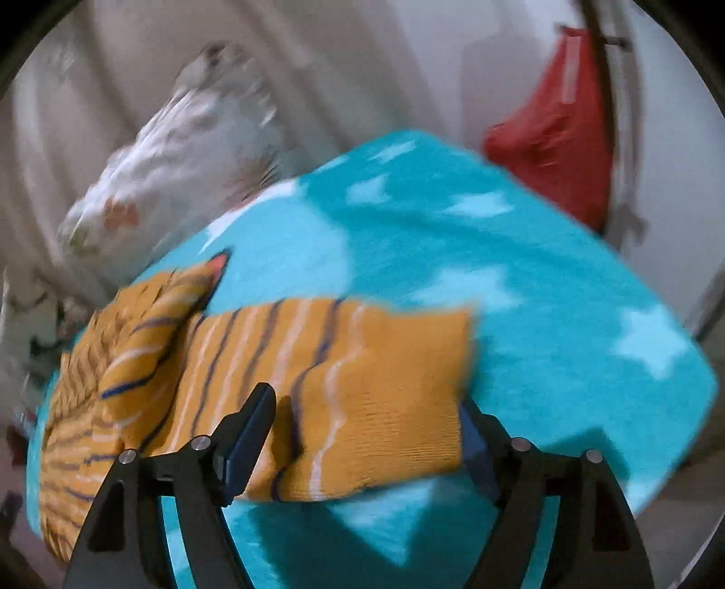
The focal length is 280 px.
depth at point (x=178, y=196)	34.3 centimeters
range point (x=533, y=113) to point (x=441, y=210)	31.9 centimeters
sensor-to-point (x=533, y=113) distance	29.2 centimeters
